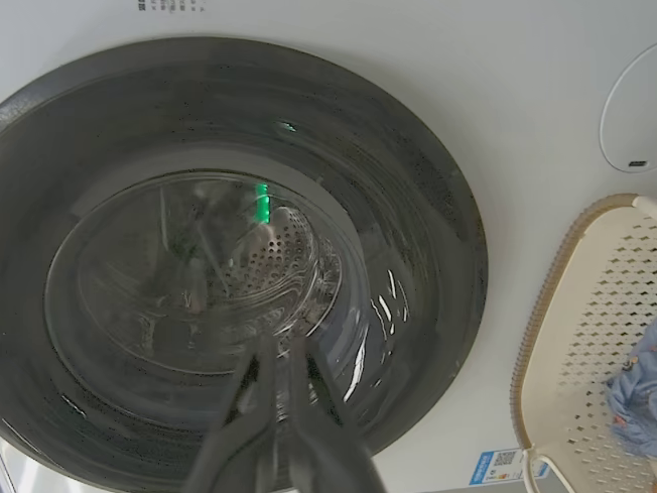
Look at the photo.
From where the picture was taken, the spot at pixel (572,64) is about 39 cm away.
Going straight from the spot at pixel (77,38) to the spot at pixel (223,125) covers 11 cm.
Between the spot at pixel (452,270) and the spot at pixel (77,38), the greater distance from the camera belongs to the spot at pixel (452,270).
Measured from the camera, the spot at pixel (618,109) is 42 cm away.
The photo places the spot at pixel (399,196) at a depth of 38 cm.
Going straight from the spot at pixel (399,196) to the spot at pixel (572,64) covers 16 cm.
